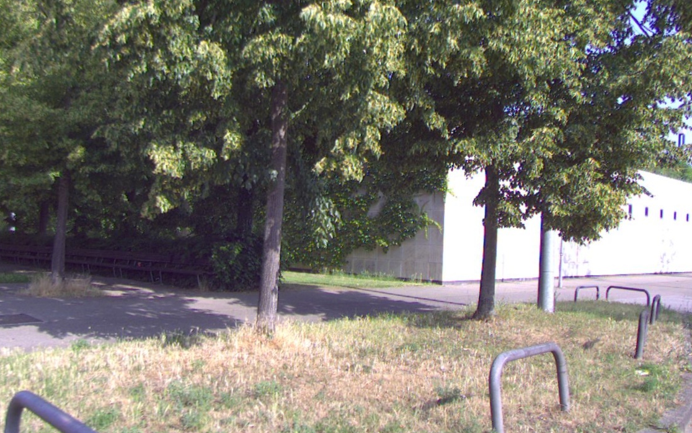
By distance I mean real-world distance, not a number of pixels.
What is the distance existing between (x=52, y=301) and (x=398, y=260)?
14171 millimetres

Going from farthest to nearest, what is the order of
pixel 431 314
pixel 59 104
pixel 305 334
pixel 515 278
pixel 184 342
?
pixel 515 278 → pixel 59 104 → pixel 431 314 → pixel 305 334 → pixel 184 342

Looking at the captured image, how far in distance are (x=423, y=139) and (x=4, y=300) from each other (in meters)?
7.90

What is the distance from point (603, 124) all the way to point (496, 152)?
1.50 m

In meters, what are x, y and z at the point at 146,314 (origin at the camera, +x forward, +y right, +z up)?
(10.18, -3.41, -1.61)

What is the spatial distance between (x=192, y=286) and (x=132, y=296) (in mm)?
2662

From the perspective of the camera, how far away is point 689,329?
11.1m

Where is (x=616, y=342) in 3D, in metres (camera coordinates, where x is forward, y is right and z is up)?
(8.97, 3.72, -1.69)

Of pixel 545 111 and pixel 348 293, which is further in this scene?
pixel 348 293

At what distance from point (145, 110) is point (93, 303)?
5.77 m

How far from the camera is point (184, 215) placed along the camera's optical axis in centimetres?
1899

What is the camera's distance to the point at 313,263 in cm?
2595

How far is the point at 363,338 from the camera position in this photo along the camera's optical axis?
27.1ft

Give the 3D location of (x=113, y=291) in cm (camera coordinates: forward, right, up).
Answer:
(1286, -504, -156)

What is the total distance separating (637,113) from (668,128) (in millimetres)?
1536

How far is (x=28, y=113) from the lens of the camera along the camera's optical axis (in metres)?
10.1

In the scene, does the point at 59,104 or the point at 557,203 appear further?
the point at 59,104

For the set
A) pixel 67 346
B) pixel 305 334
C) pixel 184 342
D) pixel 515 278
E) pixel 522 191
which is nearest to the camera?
pixel 67 346

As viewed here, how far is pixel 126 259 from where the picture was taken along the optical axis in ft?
59.9

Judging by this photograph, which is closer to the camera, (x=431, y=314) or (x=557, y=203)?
(x=557, y=203)

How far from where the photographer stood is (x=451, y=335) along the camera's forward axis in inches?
361

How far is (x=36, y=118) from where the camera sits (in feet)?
33.8

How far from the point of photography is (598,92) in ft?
32.9
